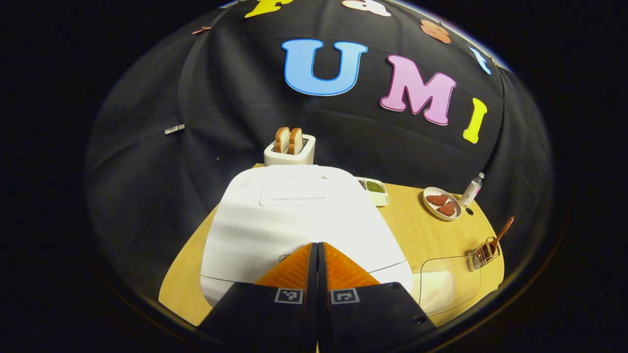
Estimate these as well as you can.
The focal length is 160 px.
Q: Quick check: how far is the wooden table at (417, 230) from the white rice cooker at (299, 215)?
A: Approximately 41 cm.
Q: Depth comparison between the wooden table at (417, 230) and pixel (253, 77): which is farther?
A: Pixel (253, 77).
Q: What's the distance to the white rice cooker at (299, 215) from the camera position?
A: Approximately 20 cm.
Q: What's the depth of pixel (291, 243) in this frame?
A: Approximately 16 cm.
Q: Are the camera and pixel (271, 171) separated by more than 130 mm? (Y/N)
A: Y.
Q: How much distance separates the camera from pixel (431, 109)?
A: Approximately 46 cm.
